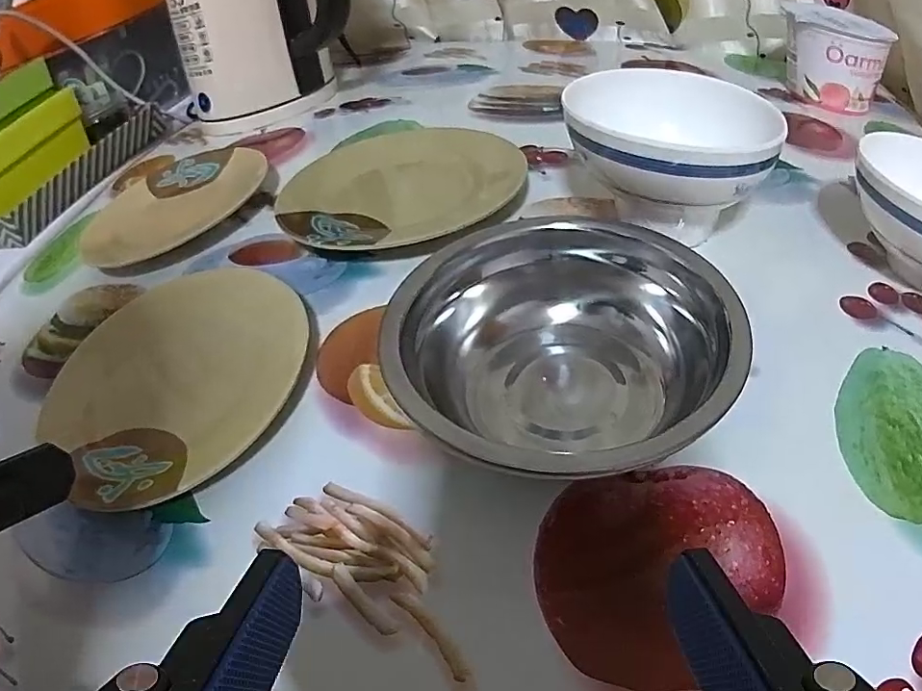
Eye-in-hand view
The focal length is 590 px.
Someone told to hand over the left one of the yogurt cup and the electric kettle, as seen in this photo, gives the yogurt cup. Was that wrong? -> Yes.
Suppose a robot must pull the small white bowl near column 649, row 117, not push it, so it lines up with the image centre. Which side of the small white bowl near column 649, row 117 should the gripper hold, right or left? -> Left.
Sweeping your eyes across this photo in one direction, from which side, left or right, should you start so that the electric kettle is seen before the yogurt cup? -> Left.
